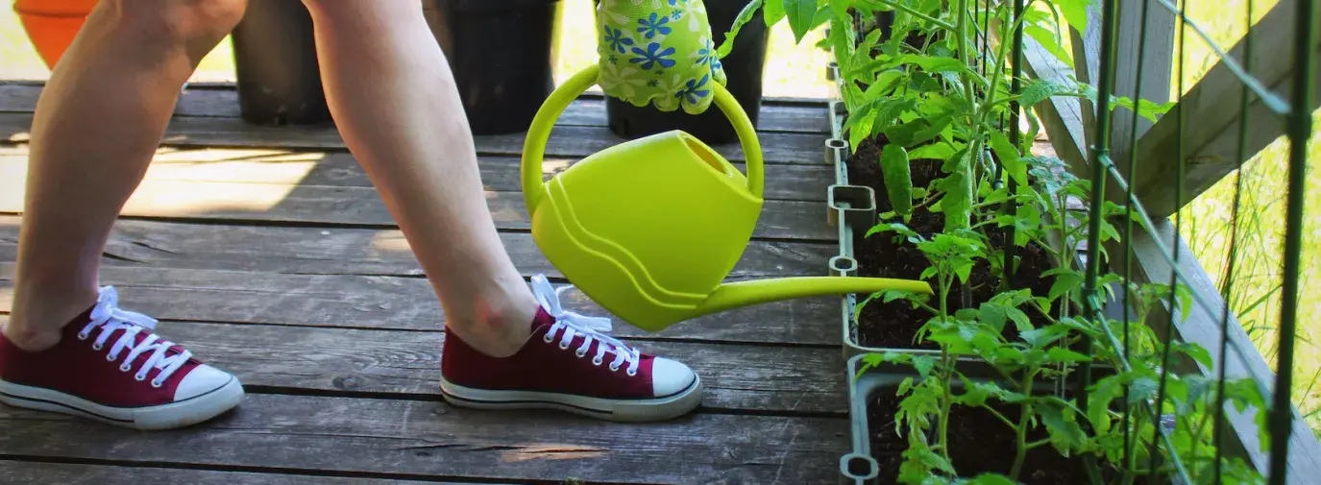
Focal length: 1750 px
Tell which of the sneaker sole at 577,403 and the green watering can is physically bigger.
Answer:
the green watering can
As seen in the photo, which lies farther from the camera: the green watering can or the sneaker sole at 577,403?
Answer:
the sneaker sole
